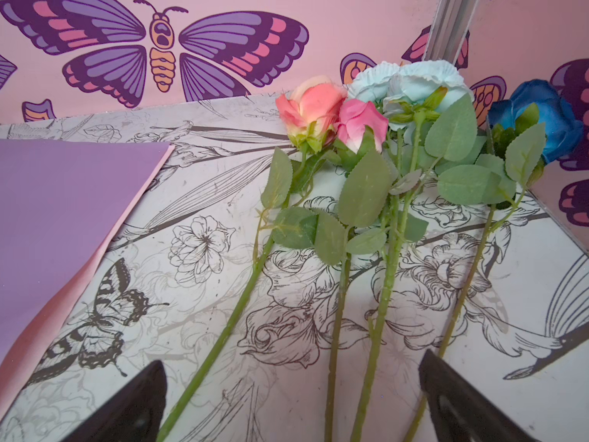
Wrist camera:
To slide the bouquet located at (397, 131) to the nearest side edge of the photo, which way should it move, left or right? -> Right
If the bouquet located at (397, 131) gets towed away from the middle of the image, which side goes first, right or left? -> Right
